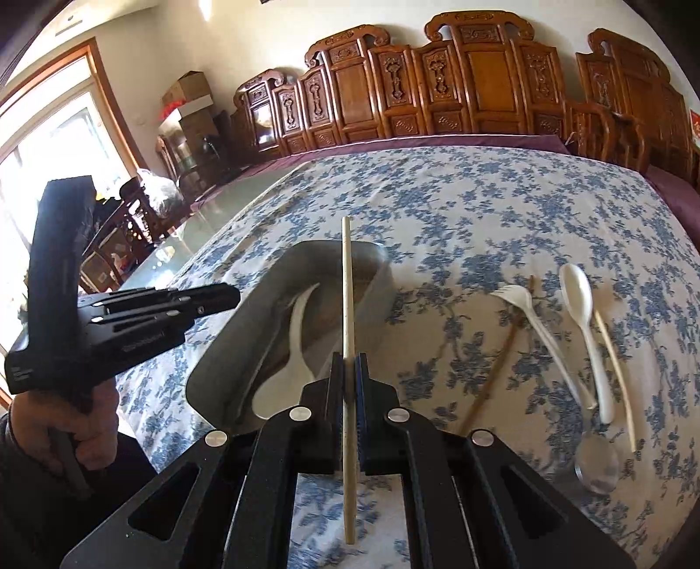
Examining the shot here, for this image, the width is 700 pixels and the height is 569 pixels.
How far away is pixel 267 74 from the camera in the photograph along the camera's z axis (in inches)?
48.90

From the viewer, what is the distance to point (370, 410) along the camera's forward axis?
3.29 inches

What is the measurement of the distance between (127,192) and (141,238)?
0.262 meters

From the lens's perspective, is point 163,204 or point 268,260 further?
point 163,204

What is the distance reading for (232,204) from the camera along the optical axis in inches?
28.35

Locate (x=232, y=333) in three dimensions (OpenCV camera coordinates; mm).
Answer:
(-111, 37, 241)

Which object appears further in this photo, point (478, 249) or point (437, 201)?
point (437, 201)

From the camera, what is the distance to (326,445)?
7.1cm

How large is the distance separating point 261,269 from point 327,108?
133.1 cm

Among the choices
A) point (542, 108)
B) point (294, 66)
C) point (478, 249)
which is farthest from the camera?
point (294, 66)

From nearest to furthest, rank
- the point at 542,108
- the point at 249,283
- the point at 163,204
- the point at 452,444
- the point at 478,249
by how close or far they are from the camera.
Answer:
the point at 452,444 < the point at 478,249 < the point at 249,283 < the point at 542,108 < the point at 163,204

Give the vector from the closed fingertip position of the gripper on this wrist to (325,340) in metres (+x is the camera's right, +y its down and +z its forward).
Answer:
(-0.023, 0.007, 0.129)

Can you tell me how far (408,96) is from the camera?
3.333 feet

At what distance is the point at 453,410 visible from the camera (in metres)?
0.175

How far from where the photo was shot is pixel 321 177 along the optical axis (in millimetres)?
619

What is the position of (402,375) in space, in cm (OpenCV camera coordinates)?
(4.4, 6.5, 21.0)

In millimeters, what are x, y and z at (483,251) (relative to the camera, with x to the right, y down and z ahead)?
(155, -50, 280)

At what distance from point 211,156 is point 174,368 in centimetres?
183.8

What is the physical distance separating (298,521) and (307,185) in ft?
2.080

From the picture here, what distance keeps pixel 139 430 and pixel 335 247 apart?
0.341 metres

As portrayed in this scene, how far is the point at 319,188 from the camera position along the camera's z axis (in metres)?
0.561

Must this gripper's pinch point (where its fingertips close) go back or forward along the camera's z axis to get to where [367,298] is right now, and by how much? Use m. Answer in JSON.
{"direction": "forward", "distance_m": 0.077}

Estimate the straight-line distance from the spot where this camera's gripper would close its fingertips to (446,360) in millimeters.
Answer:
112

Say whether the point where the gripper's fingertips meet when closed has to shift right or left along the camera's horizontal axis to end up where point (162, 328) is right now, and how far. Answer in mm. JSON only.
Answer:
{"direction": "left", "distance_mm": 95}

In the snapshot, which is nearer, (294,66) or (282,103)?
(294,66)

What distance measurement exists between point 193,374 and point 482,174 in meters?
0.525

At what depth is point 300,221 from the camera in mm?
465
